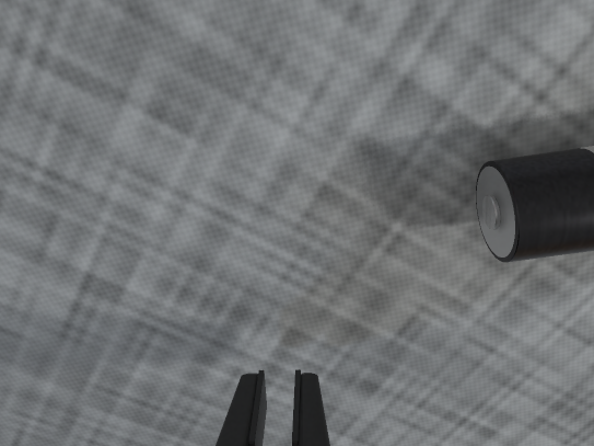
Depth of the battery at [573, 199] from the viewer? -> 0.087 meters.
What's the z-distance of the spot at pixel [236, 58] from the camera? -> 0.098 meters.
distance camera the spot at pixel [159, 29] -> 0.096 meters.
